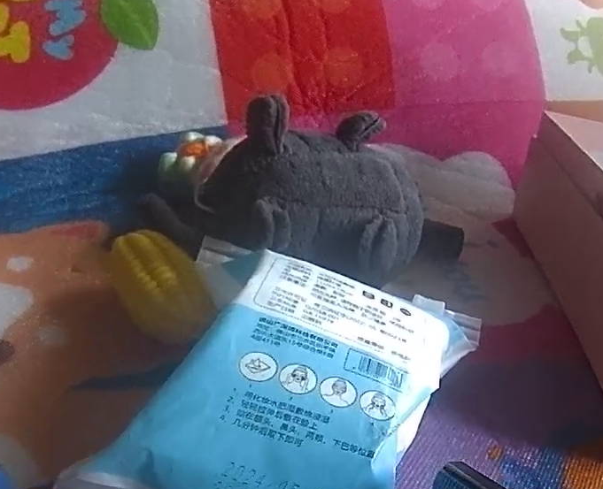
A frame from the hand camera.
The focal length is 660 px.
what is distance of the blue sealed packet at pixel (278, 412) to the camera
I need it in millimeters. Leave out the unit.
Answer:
156
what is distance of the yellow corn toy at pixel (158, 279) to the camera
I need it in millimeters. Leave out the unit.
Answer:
233
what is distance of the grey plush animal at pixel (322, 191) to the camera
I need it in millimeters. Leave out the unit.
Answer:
240
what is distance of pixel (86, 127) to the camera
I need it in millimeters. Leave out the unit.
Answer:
365
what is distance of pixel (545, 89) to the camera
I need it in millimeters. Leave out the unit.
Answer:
400
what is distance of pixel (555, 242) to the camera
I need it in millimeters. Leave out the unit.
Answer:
322
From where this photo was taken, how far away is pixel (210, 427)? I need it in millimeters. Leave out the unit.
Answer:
152
